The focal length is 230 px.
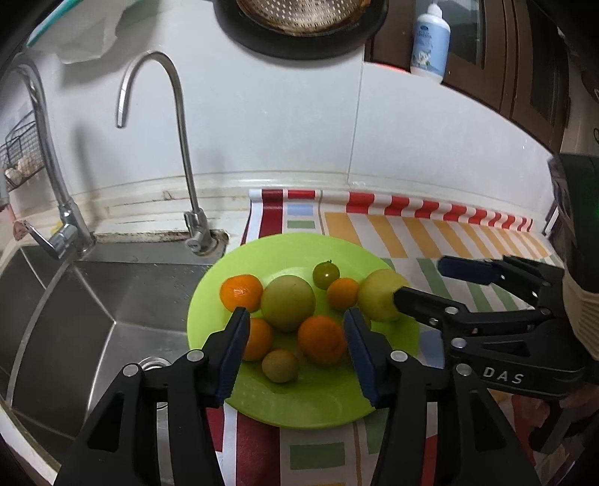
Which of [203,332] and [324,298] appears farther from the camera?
[324,298]

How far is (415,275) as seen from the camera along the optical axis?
268mm

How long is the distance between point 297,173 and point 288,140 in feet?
0.18

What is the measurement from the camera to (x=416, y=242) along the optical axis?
1.052 ft

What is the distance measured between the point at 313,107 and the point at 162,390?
34.2cm

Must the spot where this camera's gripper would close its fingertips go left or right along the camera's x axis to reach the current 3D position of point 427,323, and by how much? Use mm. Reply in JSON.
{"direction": "right", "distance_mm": 77}

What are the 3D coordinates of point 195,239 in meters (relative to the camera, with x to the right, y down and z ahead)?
(-0.128, -0.019, 0.270)

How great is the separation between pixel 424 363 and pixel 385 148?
1.002ft

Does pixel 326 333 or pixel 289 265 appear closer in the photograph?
pixel 326 333

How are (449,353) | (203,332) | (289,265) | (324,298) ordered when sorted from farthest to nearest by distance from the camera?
(289,265), (324,298), (203,332), (449,353)

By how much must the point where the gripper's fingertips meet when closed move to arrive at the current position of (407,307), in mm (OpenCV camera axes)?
(72, 0, 4)

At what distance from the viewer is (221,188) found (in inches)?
13.53

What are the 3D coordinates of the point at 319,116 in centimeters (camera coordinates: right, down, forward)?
(3.2, -19.7, 28.6)

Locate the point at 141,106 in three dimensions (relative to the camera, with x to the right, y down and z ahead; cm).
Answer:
(-24.3, -23.2, 24.2)

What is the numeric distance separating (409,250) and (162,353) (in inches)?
13.39

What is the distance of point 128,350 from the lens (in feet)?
0.62

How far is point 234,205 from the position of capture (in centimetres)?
36.0

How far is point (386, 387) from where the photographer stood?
66 mm

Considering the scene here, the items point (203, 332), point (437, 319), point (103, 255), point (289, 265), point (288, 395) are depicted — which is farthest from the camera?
point (103, 255)

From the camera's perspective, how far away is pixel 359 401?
0.14m

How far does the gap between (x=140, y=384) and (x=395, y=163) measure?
402mm

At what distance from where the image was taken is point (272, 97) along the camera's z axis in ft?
0.86

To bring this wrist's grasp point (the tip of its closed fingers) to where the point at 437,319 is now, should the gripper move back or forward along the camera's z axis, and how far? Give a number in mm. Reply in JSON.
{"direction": "back", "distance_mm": 23}

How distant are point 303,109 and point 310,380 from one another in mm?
326

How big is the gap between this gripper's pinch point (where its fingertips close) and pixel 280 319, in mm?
55

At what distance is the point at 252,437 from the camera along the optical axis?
0.426ft

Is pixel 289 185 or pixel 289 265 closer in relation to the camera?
pixel 289 265
